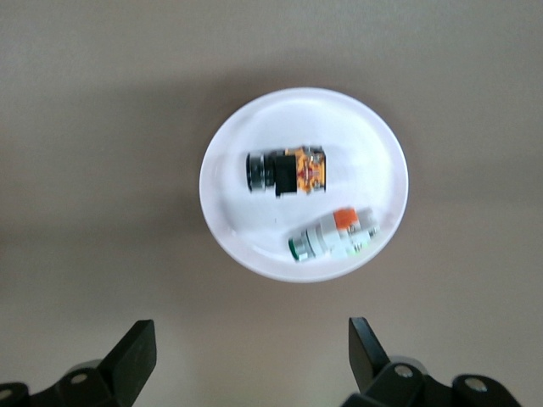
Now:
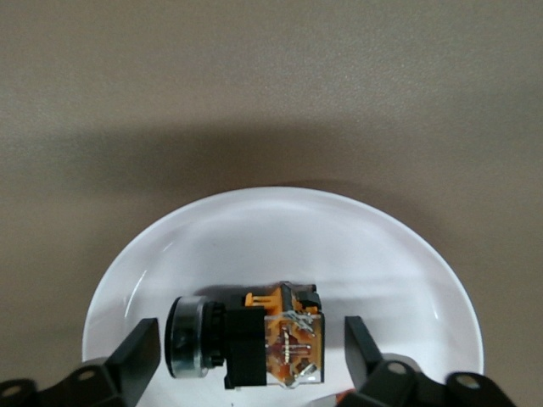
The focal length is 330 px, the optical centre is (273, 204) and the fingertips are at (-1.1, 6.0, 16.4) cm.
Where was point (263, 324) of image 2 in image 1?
[295, 161]
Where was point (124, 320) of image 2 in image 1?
[222, 166]
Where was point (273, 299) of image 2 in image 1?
[299, 151]
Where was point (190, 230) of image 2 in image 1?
[254, 116]
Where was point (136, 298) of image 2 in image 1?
[227, 154]
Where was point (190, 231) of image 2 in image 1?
[254, 116]
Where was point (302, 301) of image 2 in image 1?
[314, 151]
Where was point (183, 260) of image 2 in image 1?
[250, 134]
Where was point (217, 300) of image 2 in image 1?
[270, 153]
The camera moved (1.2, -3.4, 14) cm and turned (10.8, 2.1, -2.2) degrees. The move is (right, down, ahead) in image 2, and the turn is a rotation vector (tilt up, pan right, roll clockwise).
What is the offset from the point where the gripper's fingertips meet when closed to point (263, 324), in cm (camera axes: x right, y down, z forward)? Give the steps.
In image 1: (295, 161)
Lens distortion: small
Corrected for the turn = (295, 161) rotated by (-10.8, -2.1, 2.2) degrees = (283, 224)
Parallax in y = 224 - 324 = -100 px
Pixels from centre = 224 - 204 = 20 px
Depth = (focal length * move down - pixels from centre * move ahead) / parallax = (330 * (-3.4) - 20 * 14) / (-100) = (-1122 - 280) / (-100) = -1402 / (-100) = 14.0 cm
Right of the camera = (x - centre x) * depth / focal length = (263 - 273) * 14.0 / 330 = -0.4 cm
Down from the camera = (y - centre y) * depth / focal length = (324 - 204) * 14.0 / 330 = 5.1 cm
From the fingertips = (right, down, depth) - fingertips = (-0.4, 5.1, 14.0) - (-1.1, 6.0, 16.4) = (0.7, -0.9, -2.4) cm
If I closed now, would that point be between the fingertips? maybe
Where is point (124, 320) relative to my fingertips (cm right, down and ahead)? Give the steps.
In image 1: (222, 166)
Lens distortion: small
Corrected for the turn = (222, 166) rotated by (-10.8, -2.1, 2.2) degrees = (210, 226)
Parallax in y = 226 - 320 = -94 px
Pixels from centre = 226 - 204 = 22 px
Depth = (focal length * move down - pixels from centre * move ahead) / parallax = (330 * (-3.4) - 22 * 14) / (-94) = (-1122 - 308) / (-94) = -1430 / (-94) = 15.2 cm
Right of the camera = (x - centre x) * depth / focal length = (124 - 273) * 15.2 / 330 = -6.9 cm
Down from the camera = (y - centre y) * depth / focal length = (320 - 204) * 15.2 / 330 = 5.3 cm
From the fingertips = (right, down, depth) - fingertips = (-6.9, 5.3, 15.2) - (-1.1, 6.0, 16.4) = (-5.8, -0.7, -1.2) cm
If I closed now, would that point be between the fingertips? no
